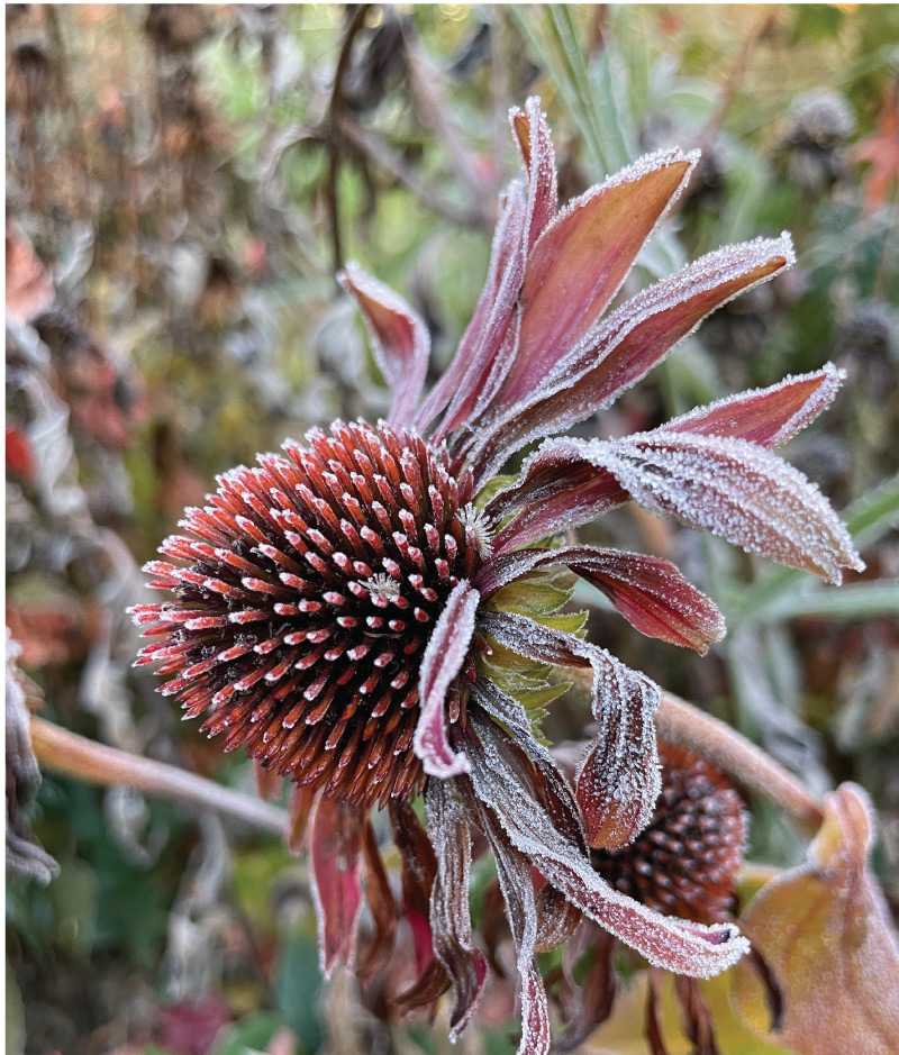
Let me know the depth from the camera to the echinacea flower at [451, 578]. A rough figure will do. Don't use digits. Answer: one hundred twenty-two millimetres
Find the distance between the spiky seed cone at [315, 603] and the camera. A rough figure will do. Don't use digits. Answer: one hundred twenty-three millimetres
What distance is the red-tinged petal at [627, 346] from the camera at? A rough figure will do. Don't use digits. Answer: one hundred sixteen millimetres
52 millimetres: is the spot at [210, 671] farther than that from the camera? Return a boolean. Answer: true
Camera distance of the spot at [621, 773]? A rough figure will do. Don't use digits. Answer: one hundred eight millimetres
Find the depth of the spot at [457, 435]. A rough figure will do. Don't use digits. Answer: one hundred thirty millimetres
